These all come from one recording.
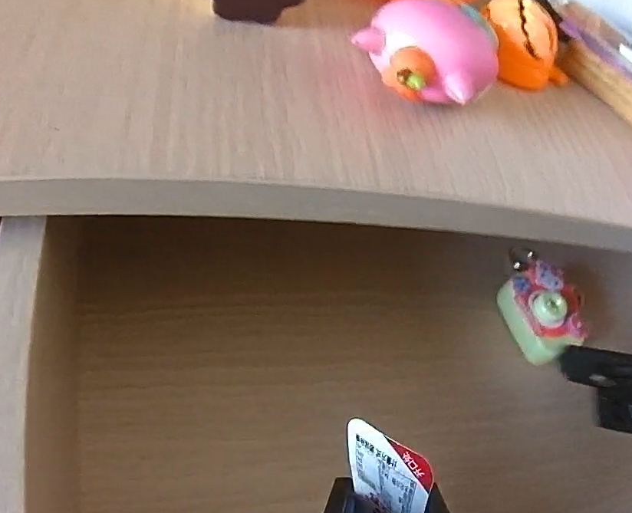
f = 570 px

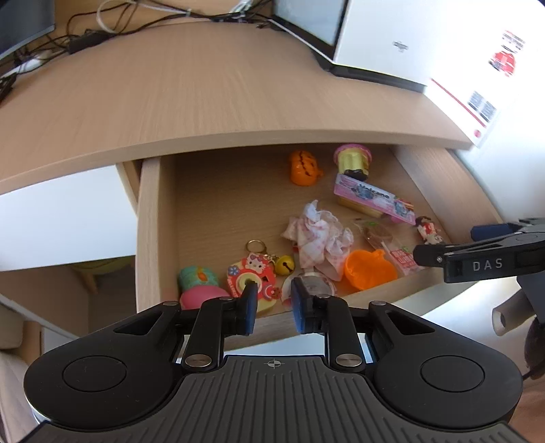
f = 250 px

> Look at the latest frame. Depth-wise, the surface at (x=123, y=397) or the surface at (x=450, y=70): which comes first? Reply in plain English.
The surface at (x=123, y=397), it seems.
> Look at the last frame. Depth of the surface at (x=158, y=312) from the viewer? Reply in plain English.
Roughly 83 millimeters.
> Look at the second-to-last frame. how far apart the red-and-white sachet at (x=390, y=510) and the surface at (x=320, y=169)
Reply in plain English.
Roughly 102 millimeters.
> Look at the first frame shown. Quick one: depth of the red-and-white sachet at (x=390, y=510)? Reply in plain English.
114 millimeters, roughly.
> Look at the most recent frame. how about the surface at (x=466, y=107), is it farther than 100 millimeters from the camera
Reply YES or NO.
YES
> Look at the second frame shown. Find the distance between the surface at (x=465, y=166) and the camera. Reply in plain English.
The depth is 316 millimeters.
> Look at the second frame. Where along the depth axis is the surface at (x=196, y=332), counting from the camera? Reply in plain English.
Roughly 72 millimeters.
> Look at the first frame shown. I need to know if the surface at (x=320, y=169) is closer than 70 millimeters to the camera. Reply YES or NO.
NO
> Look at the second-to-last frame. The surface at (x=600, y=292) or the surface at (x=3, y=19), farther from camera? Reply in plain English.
The surface at (x=600, y=292), I'd say.
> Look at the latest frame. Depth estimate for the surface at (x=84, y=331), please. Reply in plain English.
About 705 millimeters.
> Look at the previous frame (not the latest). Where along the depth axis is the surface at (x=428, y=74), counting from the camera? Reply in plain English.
I'd say 184 millimeters.
